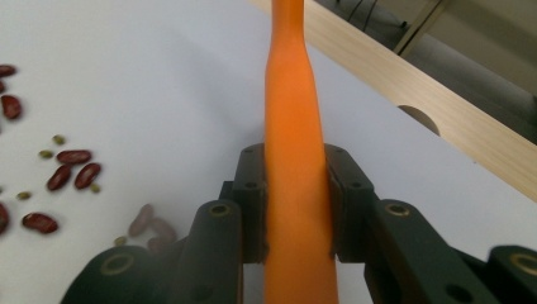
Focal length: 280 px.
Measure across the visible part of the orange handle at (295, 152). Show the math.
Actual size ≈ 1.9 cm
Endpoints: (265, 152), (323, 152)
Size in pixels = 323 − 265 = 58 px
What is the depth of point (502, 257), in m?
0.056
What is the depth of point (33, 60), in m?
0.175
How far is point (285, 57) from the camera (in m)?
0.094
